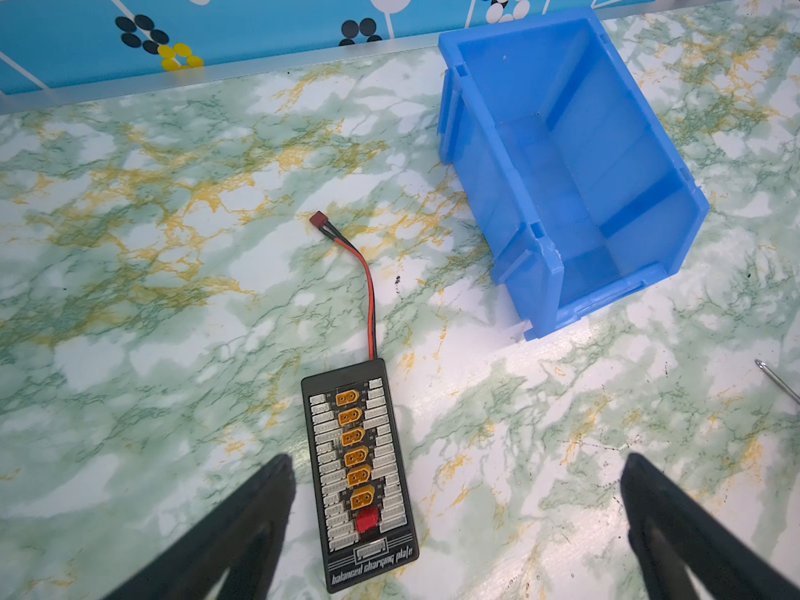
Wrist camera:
| the blue bin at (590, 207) horizontal side vs hand | right |
| distance from camera to the blue bin (inches) | 14.8 |
